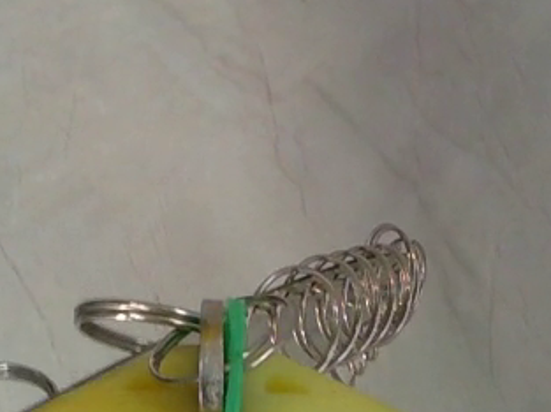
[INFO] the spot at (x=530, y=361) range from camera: 0.265 m
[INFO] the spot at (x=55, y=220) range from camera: 0.264 m
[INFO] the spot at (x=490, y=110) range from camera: 0.299 m
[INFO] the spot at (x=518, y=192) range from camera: 0.287 m
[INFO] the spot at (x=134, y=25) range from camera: 0.297 m
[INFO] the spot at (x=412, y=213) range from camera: 0.279 m
